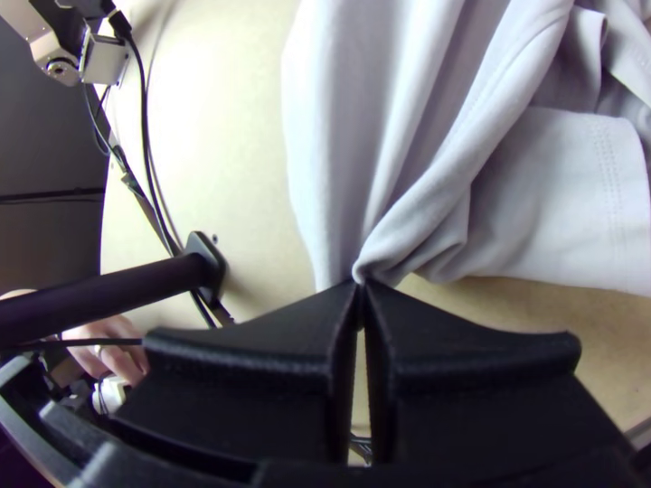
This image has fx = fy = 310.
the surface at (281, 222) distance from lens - 0.184 meters.
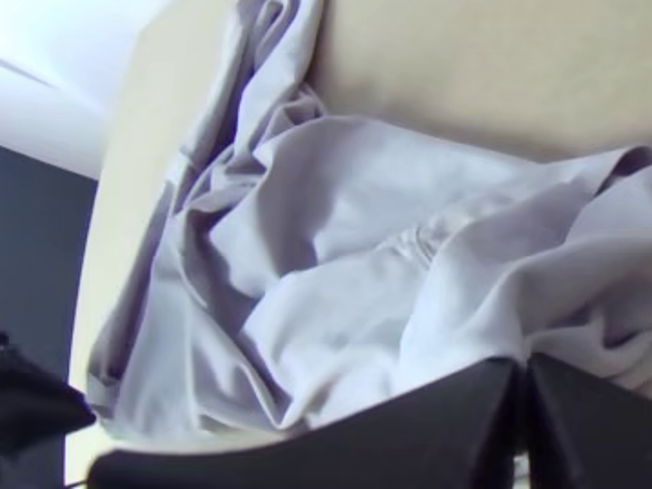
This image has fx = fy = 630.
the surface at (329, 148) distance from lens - 0.342 meters.
